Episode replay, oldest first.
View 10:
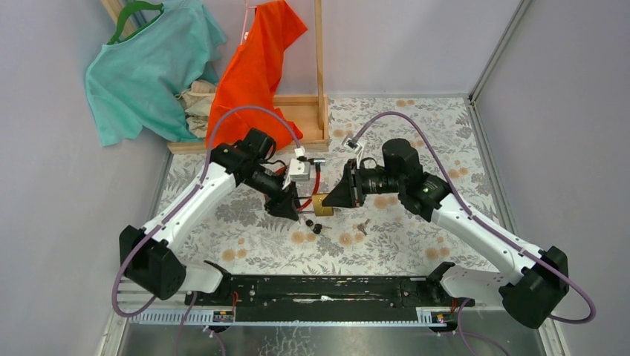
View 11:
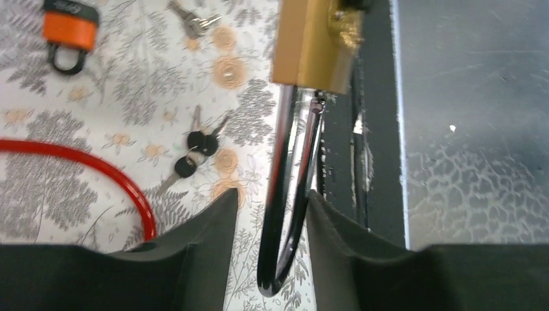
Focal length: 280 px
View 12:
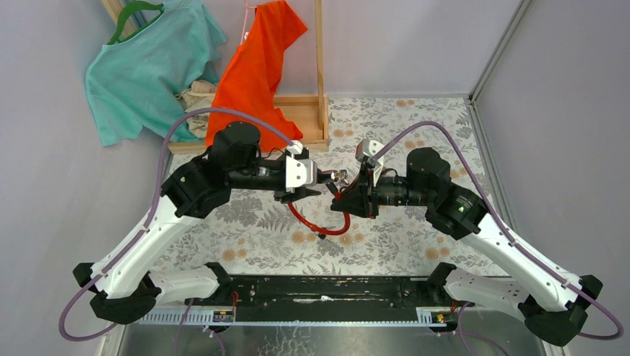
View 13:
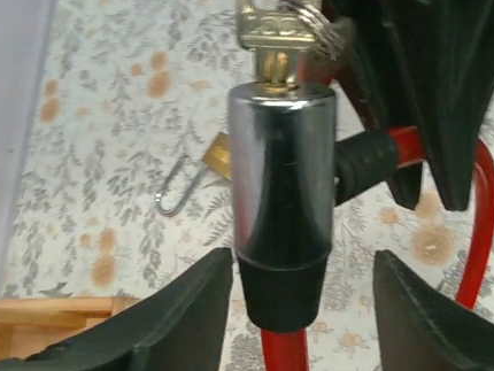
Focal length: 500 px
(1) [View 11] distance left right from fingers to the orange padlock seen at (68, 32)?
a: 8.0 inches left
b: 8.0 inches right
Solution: a
